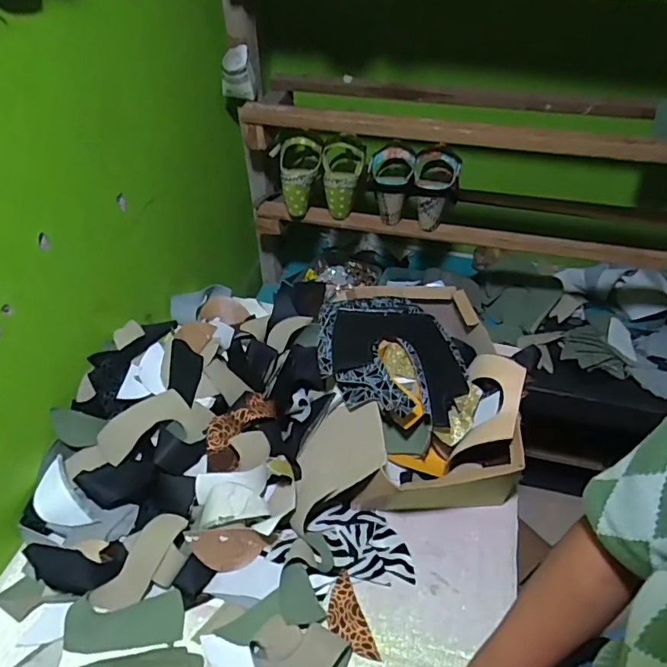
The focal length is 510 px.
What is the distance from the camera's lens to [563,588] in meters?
0.417

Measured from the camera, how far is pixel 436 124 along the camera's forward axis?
832 mm

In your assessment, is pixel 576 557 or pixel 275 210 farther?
pixel 275 210

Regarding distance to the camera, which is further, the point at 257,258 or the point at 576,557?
the point at 257,258

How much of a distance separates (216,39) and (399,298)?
57.2 centimetres

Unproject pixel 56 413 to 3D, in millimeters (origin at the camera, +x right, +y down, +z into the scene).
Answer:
(-361, 104, 668)

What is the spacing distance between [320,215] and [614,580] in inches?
30.77

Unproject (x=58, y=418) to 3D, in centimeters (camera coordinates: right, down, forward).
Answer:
(-36.1, 11.1, 67.1)

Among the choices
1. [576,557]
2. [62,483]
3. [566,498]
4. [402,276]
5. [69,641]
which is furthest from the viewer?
[566,498]

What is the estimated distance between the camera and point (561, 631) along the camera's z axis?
41.7cm

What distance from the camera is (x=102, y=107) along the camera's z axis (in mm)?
726

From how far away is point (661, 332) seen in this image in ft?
3.648

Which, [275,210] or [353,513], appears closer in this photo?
[353,513]

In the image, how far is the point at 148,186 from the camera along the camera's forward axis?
860 millimetres

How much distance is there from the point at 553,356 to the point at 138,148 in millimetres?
876

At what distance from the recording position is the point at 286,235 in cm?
131.3

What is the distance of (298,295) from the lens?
84.6cm

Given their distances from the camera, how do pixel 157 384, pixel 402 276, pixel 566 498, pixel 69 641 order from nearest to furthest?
pixel 69 641 → pixel 157 384 → pixel 402 276 → pixel 566 498

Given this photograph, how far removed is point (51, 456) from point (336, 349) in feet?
1.352

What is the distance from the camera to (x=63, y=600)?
1.959 ft

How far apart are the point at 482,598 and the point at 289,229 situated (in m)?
0.952

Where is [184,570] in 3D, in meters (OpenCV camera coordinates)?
(-0.177, 0.281, 0.610)

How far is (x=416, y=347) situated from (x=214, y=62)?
2.096 feet
